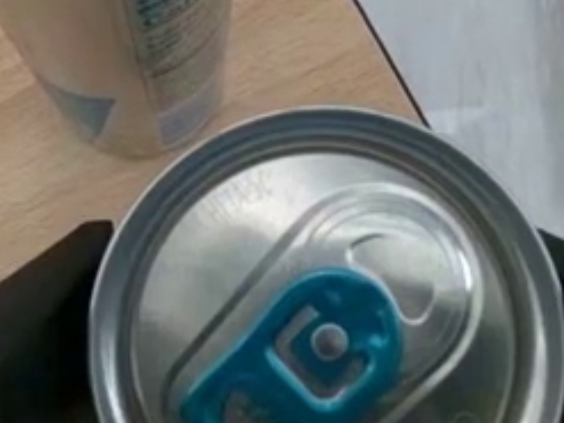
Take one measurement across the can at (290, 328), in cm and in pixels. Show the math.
Real size ≈ 5.2 cm
Edges: (90, 327), (562, 331)
Size in pixels = √((562 - 90)² + (331 - 327)²) = 472 px
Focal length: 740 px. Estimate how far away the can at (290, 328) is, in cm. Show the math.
Distance from the camera = focal length × real size / size in pixels = 740 × 5.2 / 472 = 8.2 cm
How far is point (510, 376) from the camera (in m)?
0.079
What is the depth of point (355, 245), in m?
0.084
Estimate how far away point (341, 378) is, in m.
0.080
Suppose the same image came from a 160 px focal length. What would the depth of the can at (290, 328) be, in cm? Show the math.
Distance from the camera = focal length × real size / size in pixels = 160 × 5.2 / 472 = 1.8 cm
